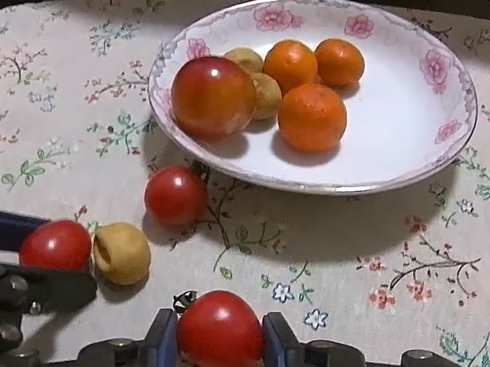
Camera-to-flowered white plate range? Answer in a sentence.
The depth of the flowered white plate is 9.5 inches.
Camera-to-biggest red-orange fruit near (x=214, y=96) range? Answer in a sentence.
The depth of the biggest red-orange fruit near (x=214, y=96) is 8.1 inches.
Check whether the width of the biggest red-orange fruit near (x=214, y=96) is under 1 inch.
Nope
